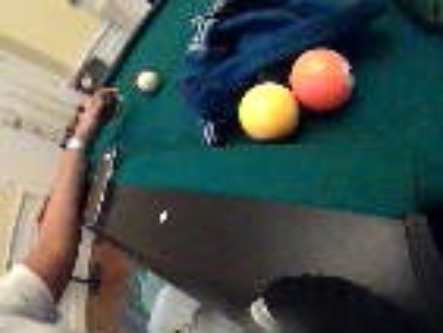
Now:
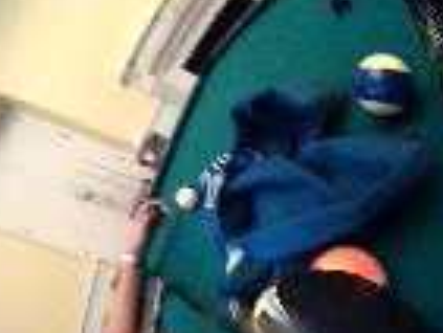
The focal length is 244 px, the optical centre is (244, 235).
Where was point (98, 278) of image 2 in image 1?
[23, 211]
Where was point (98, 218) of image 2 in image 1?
[27, 147]
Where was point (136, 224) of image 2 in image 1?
[87, 112]
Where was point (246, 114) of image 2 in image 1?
out of view
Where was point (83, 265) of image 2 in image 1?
[7, 198]
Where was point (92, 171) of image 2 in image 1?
[25, 97]
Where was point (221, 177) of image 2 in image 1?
[212, 20]
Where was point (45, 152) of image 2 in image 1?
out of view
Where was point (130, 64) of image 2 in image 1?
out of view
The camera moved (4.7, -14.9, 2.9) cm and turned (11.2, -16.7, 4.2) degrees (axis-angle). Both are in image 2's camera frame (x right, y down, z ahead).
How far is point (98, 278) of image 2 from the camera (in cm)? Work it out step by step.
Same point in image 1: (23, 211)
Lens distortion: too large to triangulate
Depth by eye ≈ 273.0 cm
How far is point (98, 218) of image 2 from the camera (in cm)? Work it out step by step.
Same point in image 1: (27, 147)
Lens distortion: too large to triangulate
Depth by eye ≈ 290.3 cm
